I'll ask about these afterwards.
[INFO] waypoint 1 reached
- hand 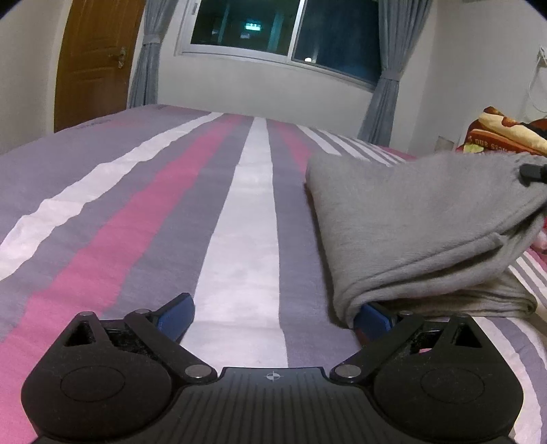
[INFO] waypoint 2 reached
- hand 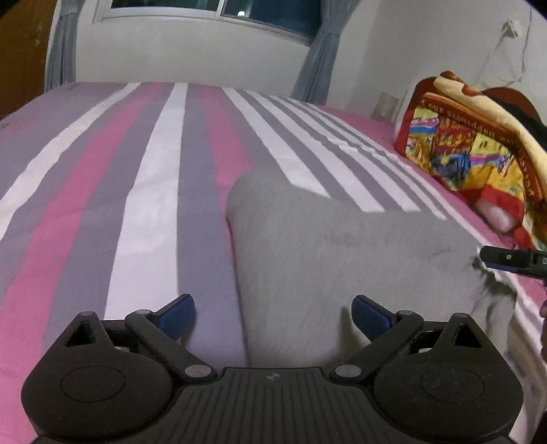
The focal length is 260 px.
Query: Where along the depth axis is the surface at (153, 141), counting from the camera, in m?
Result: around 0.345 m
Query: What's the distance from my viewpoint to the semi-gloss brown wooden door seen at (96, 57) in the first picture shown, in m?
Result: around 1.268 m
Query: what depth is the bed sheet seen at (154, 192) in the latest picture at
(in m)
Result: around 0.244 m
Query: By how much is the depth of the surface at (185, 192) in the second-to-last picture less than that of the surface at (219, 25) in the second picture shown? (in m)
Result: 0.975 m
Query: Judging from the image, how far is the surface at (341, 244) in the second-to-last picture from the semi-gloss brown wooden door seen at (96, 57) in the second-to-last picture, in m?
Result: around 2.329 m
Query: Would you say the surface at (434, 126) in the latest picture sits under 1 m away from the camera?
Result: yes
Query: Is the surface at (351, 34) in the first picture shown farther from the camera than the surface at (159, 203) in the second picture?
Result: yes
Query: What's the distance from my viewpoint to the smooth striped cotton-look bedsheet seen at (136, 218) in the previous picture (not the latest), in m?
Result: around 0.196 m
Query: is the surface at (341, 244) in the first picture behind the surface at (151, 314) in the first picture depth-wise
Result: yes
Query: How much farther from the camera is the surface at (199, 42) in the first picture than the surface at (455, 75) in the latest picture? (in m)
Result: 0.831 m
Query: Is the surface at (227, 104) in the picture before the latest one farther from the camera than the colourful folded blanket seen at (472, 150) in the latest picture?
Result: yes
